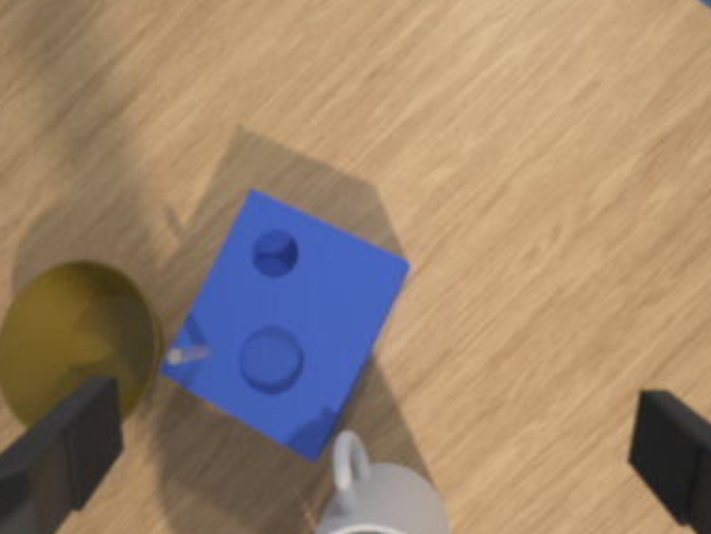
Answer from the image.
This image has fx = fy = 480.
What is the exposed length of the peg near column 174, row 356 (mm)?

39

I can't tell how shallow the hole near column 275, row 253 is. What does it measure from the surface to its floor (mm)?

16

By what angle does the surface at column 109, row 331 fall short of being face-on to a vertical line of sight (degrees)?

0

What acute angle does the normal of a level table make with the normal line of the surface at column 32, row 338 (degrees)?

63

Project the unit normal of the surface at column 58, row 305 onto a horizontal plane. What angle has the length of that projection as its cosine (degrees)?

27

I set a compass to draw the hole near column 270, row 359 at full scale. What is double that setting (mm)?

45

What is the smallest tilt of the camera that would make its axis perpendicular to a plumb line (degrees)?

81

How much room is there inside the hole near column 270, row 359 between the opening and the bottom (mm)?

6

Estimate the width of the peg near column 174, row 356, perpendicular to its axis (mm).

9

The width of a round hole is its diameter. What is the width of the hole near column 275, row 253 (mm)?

33

